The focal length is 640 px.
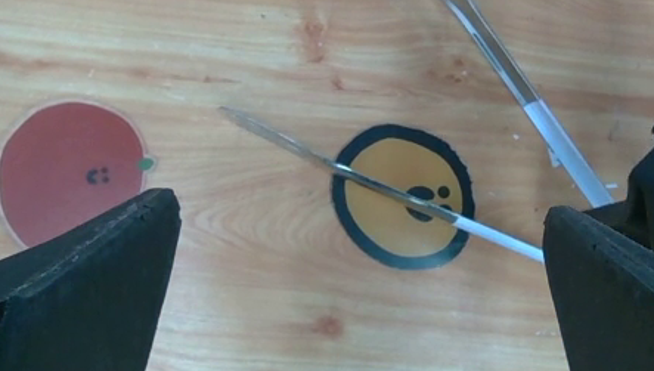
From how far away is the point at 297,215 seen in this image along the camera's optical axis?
1.228 feet

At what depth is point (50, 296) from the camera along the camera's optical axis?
0.094m

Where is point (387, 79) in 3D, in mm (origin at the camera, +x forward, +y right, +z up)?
(388, 38, 66)

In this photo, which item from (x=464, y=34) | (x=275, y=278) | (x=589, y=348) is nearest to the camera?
(x=589, y=348)

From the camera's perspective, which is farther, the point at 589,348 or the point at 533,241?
the point at 533,241

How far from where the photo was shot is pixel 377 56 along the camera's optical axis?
0.388 meters

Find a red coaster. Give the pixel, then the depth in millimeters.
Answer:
(70, 169), 363 millimeters

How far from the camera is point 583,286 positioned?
0.121 meters

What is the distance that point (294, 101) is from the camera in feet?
1.246

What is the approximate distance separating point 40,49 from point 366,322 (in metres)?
0.243

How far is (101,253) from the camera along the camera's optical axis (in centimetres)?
11.0

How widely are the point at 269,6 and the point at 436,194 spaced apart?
15.2 centimetres

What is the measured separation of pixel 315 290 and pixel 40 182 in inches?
6.45

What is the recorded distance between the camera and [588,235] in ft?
0.392

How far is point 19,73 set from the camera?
1.193 ft

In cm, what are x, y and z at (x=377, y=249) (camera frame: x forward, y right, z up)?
(37.7, 3.0, -3.7)

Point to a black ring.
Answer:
(402,195)

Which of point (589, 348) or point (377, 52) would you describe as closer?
point (589, 348)
